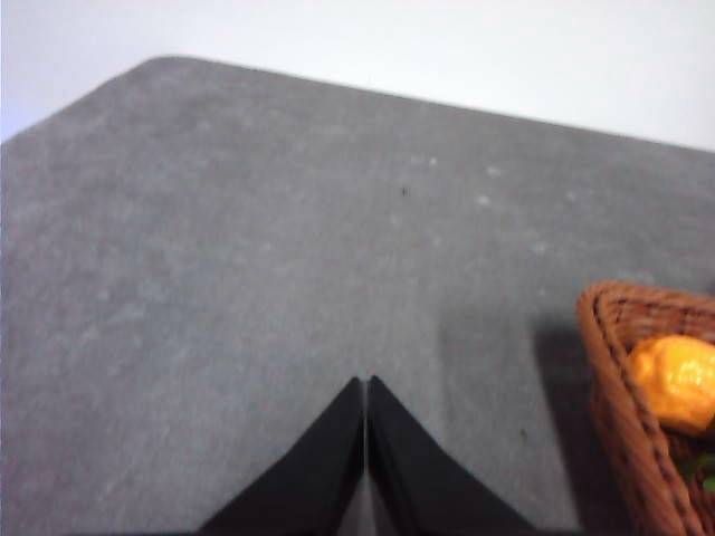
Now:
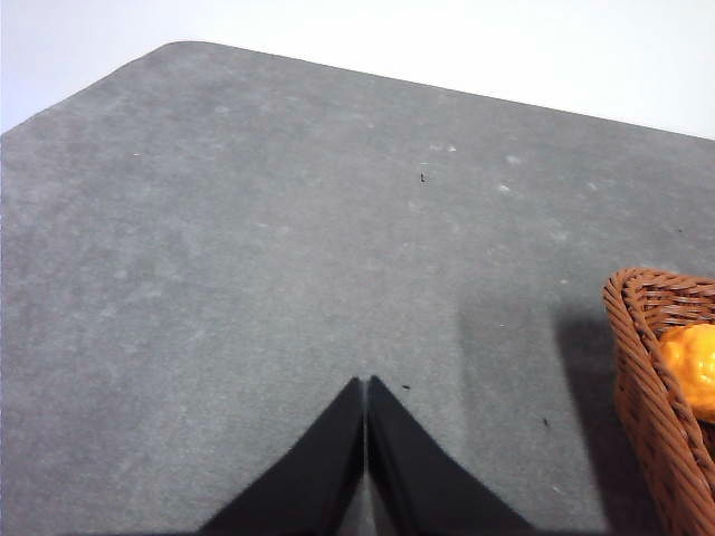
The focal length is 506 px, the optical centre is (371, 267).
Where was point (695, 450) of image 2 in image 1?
[661, 462]
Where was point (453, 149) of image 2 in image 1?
[434, 161]
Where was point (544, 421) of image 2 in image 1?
[522, 431]
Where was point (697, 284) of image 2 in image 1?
[668, 296]
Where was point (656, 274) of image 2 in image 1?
[627, 287]
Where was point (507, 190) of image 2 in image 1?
[487, 202]
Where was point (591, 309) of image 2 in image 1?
[568, 319]
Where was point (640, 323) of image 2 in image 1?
[611, 337]
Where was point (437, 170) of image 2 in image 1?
[418, 183]
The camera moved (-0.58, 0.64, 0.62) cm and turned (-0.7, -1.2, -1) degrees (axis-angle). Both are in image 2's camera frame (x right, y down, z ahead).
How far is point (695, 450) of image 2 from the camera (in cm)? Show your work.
Match in image 1: (661, 462)
Lens distortion: small
Corrected for the turn = (661, 462) rotated by (0.7, 1.2, 1) degrees = (670, 462)
Shift in x = 670 − 695 = -25 px
Pixels from centre = 670 − 371 = 299 px
Depth = (focal length × move right − pixels from centre × move ahead) / shift = (506 × (-0.58) − 299 × 0.62) / (-25) = (-293.48 − 185.38) / (-25) = -478.86 / (-25) = 19.2 cm
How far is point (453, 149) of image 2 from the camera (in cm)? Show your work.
Match in image 1: (434, 161)
Lens distortion: small
Corrected for the turn = (434, 161) rotated by (0.7, 1.2, 1) degrees = (447, 155)
Shift in x = 447 − 453 = -6 px, too small to triangulate
Depth ≈ 54.4 cm
